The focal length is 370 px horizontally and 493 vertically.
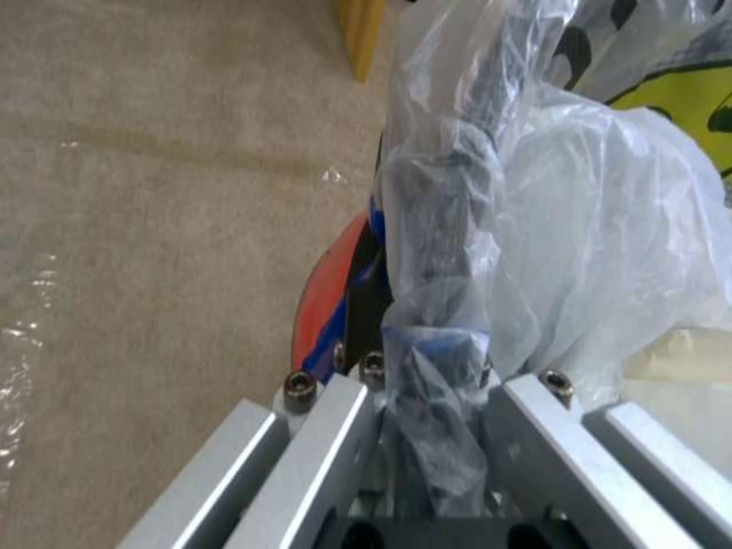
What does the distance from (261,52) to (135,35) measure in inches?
10.11

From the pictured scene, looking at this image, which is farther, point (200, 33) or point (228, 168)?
point (200, 33)

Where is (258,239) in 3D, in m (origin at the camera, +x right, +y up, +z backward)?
(-0.178, 0.042, -0.624)

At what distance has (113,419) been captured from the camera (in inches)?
17.00

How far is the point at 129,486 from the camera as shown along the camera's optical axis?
0.407 metres

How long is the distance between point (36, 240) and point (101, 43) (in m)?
0.369

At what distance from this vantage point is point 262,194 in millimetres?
672

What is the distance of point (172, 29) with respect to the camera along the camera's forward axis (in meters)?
0.802

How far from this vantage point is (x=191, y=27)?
0.827 m

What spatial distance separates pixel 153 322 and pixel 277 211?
24.8 centimetres

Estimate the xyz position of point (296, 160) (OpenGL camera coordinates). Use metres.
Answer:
(-0.136, 0.168, -0.743)

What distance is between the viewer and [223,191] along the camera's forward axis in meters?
0.644

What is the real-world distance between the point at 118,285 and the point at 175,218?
0.385 feet

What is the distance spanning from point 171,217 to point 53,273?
0.519 ft

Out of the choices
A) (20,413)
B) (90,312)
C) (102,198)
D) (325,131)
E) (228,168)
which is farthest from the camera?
(325,131)

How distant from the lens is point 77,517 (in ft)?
1.252

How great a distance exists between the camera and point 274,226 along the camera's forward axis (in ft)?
2.125

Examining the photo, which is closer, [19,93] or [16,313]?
[16,313]

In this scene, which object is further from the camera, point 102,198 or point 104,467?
point 102,198

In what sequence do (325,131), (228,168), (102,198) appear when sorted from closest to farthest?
(102,198)
(228,168)
(325,131)

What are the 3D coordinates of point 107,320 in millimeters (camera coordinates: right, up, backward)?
(-336, -47, -481)

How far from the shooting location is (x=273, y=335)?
553 millimetres

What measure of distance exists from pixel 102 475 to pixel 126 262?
8.70 inches
